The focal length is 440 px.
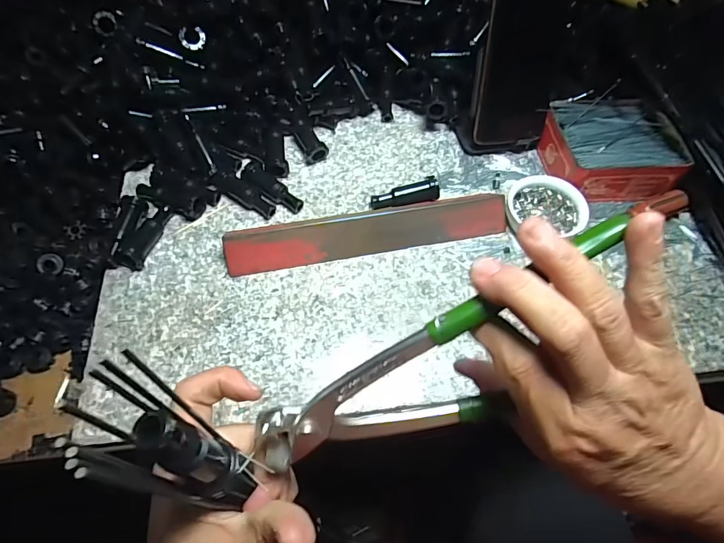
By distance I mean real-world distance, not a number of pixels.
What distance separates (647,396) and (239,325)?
285 millimetres

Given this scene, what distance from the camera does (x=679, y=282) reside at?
40.8 centimetres

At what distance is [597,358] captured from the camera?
0.174 meters

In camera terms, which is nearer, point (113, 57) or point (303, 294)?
point (303, 294)

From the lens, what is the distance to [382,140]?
494mm

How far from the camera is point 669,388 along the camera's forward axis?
0.191m

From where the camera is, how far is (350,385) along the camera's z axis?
0.208 metres

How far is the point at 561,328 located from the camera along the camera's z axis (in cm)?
16.8

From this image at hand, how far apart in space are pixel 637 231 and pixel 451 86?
1.212 feet

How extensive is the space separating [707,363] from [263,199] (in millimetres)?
411

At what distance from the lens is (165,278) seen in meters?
0.388

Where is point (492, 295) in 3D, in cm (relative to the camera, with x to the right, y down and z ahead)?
(5.4, 1.0, 18.5)

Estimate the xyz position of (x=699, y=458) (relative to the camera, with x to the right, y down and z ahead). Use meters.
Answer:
(0.150, 0.083, 0.198)

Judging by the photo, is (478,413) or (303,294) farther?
(303,294)

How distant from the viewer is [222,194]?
43.5 centimetres

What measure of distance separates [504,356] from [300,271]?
24.1 centimetres

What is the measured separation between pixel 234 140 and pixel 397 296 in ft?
0.787

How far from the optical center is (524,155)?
49.1 cm

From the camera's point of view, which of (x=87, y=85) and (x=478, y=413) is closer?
(x=478, y=413)

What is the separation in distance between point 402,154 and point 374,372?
13.03 inches

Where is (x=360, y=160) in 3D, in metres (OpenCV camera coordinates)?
(-0.002, -0.119, 0.476)

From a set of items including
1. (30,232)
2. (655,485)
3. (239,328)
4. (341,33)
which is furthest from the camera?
(341,33)

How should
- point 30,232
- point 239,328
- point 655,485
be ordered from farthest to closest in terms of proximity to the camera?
point 30,232, point 239,328, point 655,485
